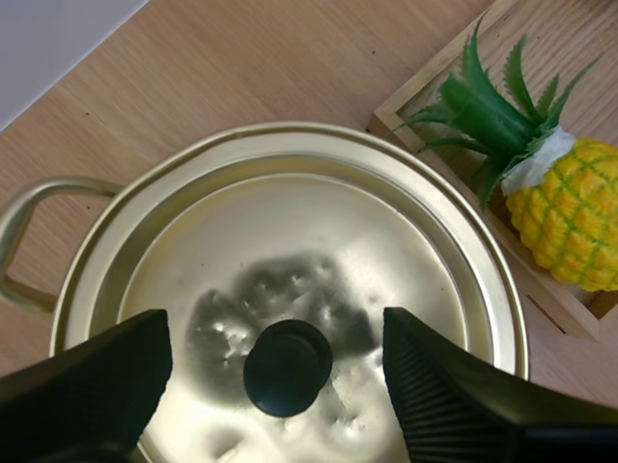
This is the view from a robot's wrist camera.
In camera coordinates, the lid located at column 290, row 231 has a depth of 14.0 cm.
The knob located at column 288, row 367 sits 10.8 cm from the camera.
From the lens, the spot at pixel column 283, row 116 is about 21.8 cm away.
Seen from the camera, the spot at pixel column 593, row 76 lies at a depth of 21.0 cm.
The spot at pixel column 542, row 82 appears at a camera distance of 20.9 cm.
